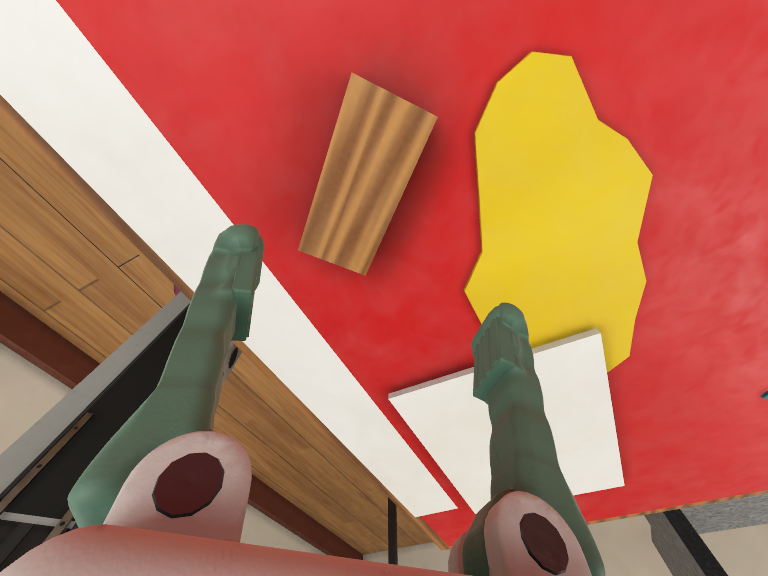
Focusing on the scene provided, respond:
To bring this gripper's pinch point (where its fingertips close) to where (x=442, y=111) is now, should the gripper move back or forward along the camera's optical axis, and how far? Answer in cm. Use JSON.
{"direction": "forward", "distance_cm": 8.9}

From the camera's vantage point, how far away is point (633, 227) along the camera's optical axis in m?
0.266

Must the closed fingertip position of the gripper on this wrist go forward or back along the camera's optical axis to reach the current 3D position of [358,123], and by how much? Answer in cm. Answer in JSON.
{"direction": "forward", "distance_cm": 6.3}

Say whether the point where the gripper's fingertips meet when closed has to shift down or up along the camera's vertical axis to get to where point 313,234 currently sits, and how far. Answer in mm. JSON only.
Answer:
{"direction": "up", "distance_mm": 45}

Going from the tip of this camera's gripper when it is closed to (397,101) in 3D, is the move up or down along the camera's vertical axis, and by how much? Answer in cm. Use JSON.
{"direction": "up", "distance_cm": 12.1}

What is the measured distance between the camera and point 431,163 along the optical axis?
244 mm

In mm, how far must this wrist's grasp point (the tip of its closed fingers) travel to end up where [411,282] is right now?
170

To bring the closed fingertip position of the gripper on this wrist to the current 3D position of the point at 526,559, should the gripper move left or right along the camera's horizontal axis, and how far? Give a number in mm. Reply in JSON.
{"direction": "right", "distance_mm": 28}

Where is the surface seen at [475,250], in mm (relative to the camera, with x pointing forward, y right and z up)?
(284, 87, 36)

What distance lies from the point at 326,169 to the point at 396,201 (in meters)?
0.055

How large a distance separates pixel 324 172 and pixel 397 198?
0.056m

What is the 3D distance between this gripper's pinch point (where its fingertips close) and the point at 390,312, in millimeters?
189

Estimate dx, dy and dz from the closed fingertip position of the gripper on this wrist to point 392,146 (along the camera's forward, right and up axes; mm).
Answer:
(70, 9, 99)

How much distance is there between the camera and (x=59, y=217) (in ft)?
3.535

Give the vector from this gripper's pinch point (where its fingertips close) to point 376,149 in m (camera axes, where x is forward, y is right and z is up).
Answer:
(0.071, -0.002, 0.098)

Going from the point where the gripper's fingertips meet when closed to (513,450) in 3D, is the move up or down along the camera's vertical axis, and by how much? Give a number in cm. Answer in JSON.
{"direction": "down", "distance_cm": 4.2}

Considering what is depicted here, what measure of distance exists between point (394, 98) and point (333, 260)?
0.125 metres

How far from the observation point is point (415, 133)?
0.660 feet

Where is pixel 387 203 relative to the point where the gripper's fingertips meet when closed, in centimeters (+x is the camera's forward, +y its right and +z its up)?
(9.0, 0.5, 6.6)

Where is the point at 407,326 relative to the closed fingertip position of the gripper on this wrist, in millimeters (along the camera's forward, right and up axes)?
(197, 29, -41)
